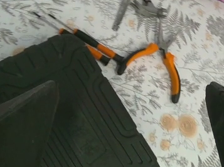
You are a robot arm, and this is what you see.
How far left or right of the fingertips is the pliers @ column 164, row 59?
Right by 55 mm
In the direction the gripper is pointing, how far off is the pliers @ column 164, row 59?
204 mm
